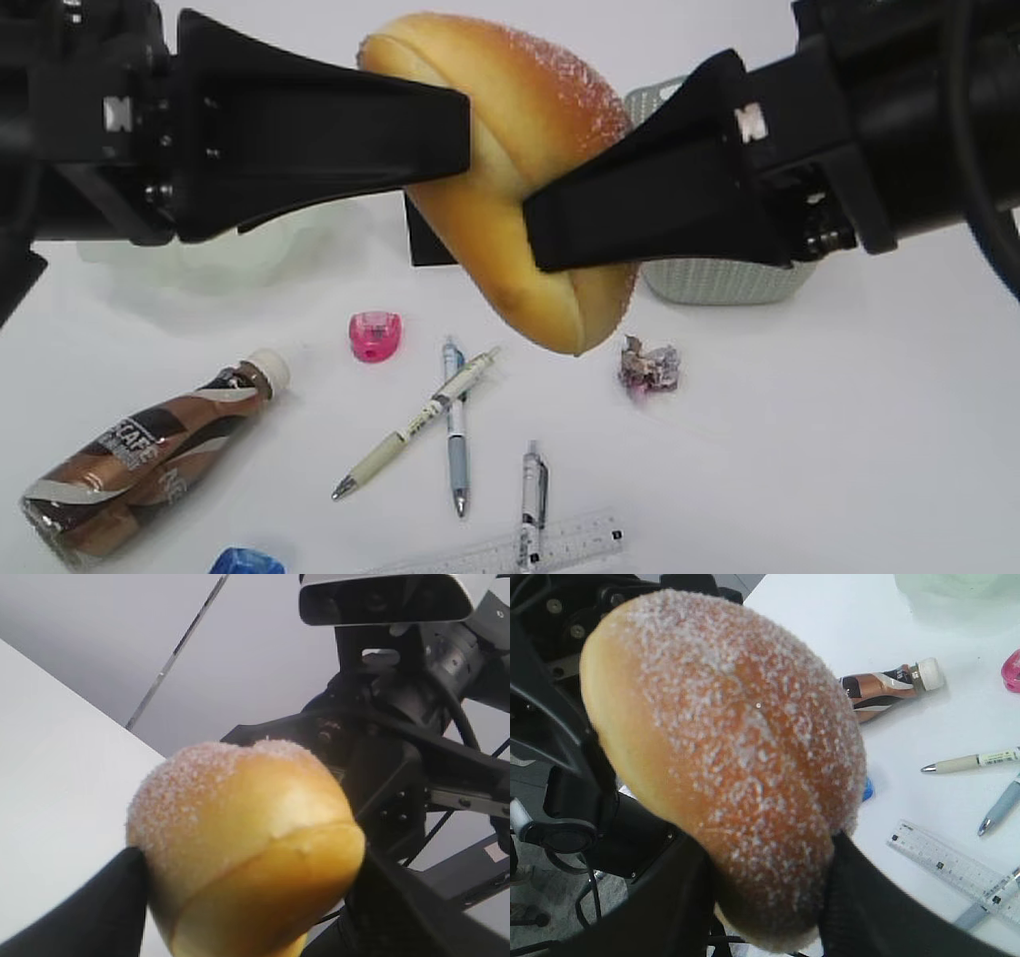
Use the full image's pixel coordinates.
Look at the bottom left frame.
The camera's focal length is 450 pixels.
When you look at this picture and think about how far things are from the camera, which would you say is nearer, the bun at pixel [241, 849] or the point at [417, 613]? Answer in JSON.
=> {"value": "bun at pixel [241, 849]"}
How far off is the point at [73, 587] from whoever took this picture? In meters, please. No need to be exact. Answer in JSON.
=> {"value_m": 0.80}
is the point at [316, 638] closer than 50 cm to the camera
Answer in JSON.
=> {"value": false}
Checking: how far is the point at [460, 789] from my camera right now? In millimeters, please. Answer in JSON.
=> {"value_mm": 167}
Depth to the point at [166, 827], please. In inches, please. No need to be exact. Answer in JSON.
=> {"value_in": 4}
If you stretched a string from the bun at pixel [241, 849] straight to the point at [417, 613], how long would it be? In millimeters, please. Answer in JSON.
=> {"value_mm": 112}
